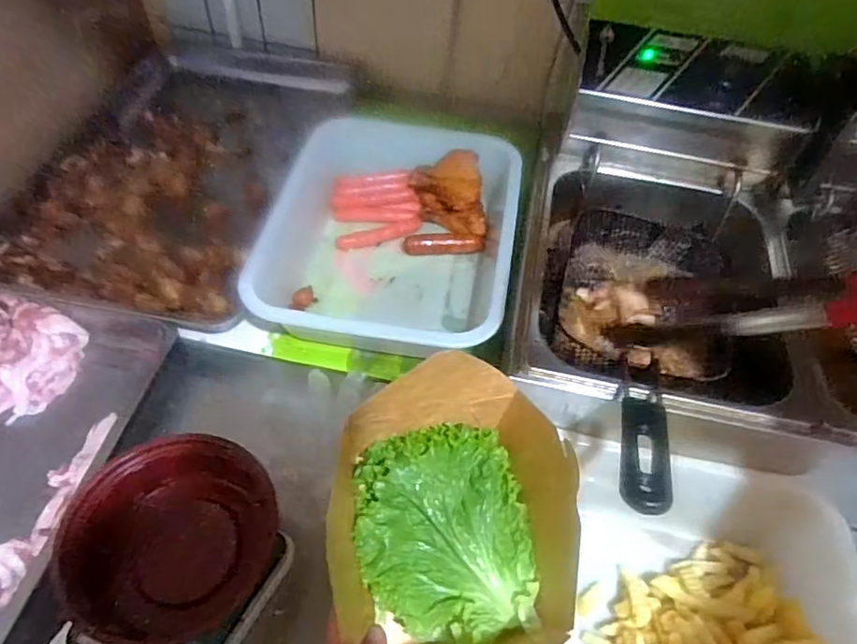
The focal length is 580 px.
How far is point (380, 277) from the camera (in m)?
0.724
